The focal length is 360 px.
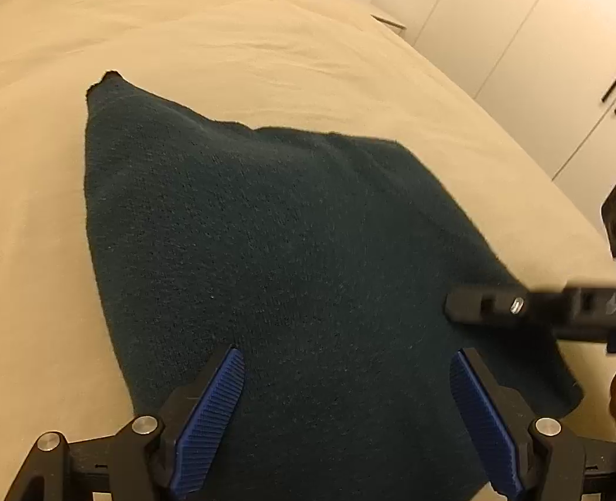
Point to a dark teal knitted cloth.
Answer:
(269, 279)

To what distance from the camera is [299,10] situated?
2.581 feet

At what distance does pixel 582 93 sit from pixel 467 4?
76.1 cm

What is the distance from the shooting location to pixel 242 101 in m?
0.42

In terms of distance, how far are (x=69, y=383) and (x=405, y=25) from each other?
2182 mm

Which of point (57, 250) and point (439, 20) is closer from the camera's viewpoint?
point (57, 250)

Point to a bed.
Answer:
(6, 127)

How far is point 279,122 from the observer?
0.41 meters

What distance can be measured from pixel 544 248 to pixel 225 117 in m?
0.46

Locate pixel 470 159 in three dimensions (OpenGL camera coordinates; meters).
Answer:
(0.260, 0.149, -0.526)

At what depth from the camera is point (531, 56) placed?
1.17 meters

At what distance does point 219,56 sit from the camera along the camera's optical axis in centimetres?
49.9

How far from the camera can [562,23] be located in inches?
38.70

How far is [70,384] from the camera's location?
169 mm

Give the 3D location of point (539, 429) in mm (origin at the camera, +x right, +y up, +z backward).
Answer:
(58, -46, -70)

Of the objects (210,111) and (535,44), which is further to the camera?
(535,44)

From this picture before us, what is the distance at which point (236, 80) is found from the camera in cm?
45.9

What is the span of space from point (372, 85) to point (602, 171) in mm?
1121

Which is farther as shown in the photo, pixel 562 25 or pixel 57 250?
pixel 562 25
